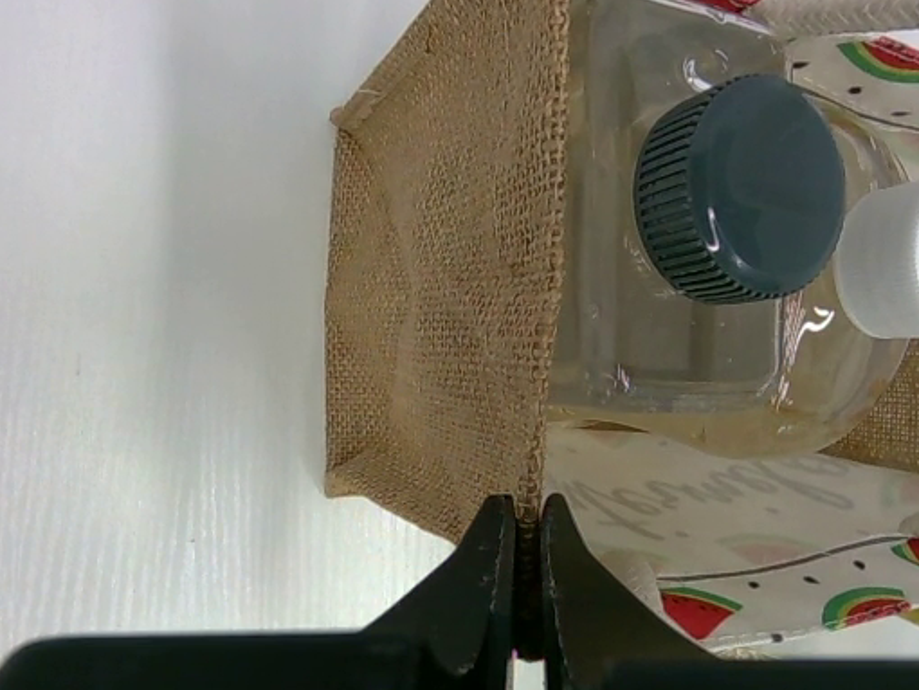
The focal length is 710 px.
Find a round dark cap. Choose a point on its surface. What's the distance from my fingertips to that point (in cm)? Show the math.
Where the fingertips would meet: at (525, 513), depth ≈ 14.9 cm
Round dark cap: at (737, 191), depth ≈ 10.9 cm
Ahead = object depth − fingertip depth = 10.9 − 14.9 = -4.0 cm
Right of the fingertips ≈ 3.3 cm
Down from the fingertips ≈ -5.5 cm
Total distance = √(ahead² + right² + down²) = √((-4.0)² + 3.3² + (-5.5)²) = 7.6 cm
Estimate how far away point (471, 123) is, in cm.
14.9
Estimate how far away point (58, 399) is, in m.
0.224
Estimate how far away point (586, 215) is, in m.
0.124
